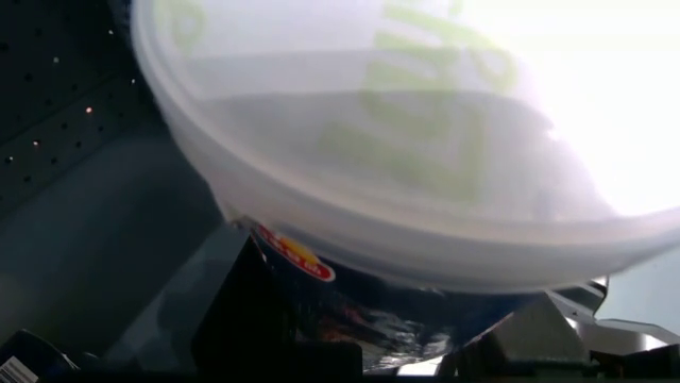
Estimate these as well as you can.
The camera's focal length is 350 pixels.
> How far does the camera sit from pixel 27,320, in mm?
249 millimeters.
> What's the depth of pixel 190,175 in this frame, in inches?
13.3 inches.
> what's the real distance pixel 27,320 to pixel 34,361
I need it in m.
0.148 meters.
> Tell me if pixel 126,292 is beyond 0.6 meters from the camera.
No.
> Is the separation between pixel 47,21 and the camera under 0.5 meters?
Yes.
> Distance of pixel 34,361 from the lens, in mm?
141 millimeters.
